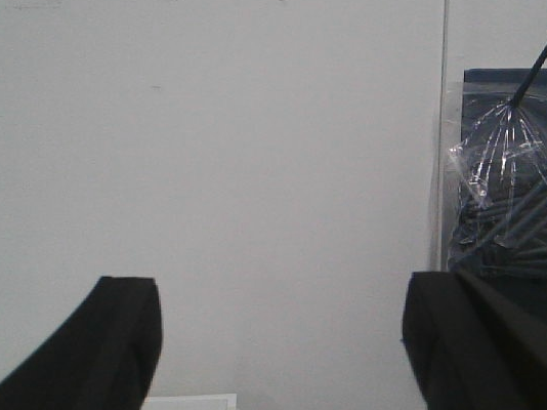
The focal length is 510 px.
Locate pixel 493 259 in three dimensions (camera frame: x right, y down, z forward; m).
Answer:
(0.284, 0.071, 0.659)

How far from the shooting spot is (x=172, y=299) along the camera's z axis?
76.6cm

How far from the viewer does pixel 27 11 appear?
2.299 feet

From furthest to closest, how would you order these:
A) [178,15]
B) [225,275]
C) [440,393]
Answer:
[225,275] > [178,15] > [440,393]

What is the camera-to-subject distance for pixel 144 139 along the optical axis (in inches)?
28.73

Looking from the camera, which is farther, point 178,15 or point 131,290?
point 178,15

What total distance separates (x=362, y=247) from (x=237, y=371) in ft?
0.87

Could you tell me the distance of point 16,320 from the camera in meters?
0.77

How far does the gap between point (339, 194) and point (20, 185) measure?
0.46 metres

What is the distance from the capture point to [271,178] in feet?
2.43

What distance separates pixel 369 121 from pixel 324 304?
0.28 meters

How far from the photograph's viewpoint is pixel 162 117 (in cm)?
72.5

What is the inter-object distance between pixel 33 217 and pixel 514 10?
0.75 metres

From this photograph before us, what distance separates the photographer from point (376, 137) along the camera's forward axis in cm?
73.4

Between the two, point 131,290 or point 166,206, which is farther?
point 166,206

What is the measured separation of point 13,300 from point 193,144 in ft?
1.13

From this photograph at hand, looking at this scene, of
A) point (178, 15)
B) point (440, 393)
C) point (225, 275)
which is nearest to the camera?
point (440, 393)

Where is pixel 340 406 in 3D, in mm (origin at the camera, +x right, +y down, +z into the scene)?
(104, 306, 798)

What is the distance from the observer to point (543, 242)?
2.176ft

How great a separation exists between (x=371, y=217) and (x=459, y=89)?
222 mm

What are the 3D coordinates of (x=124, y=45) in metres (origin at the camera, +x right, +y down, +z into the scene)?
(-0.208, -0.223, 0.710)

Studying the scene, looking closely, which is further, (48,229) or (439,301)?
(48,229)

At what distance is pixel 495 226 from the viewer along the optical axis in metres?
0.66
